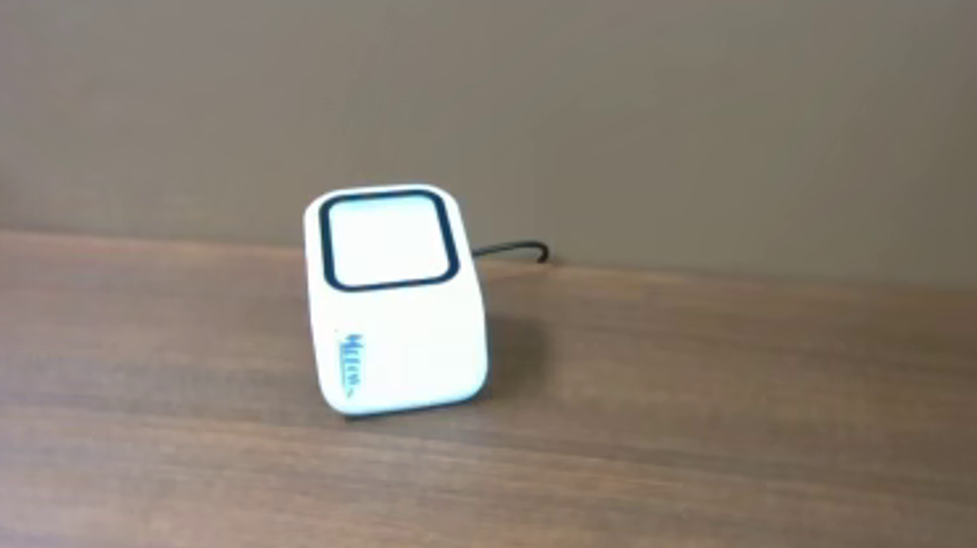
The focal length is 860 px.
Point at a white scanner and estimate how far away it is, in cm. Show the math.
Location: (391, 262)
Opposite edges: (311, 308), (479, 287)
Apparent span = √((479 − 311)² + (308 − 287)²) = 169 px
Real span ≈ 8.7 cm
Depth = focal length × real span ÷ apparent span = 860 × 8.7 ÷ 169 = 44.3 cm
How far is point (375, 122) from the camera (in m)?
0.608
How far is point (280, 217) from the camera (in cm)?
65.4
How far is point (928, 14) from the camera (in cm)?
52.3
